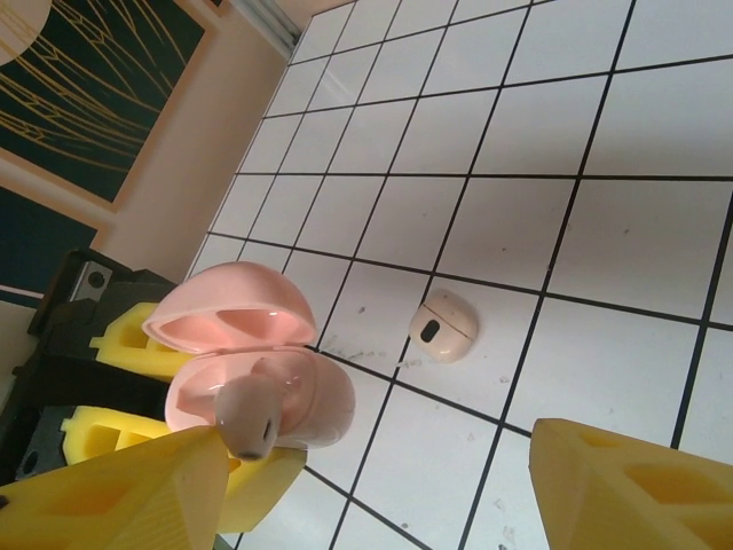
**Question:** Suppose a cable pulls the white floor tile at pixel (420, 474) and the case lid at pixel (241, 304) toward the lens at the same speed. Does the case lid arrive first?
**Answer:** Yes

**Question:** If you stood in front of the camera looking at it, would the case lid be on your right?
**Answer:** Yes

**Question:** Rotate the picture 90 degrees clockwise. Does the case lid end up below or above the white floor tile at pixel (420, 474)?
**Answer:** Above

**Question:** Which direction should the case lid be pushed, toward the camera or away from the camera, so it ends up the same distance from the lens as the white floor tile at pixel (420, 474)?
**Answer:** Away from the camera

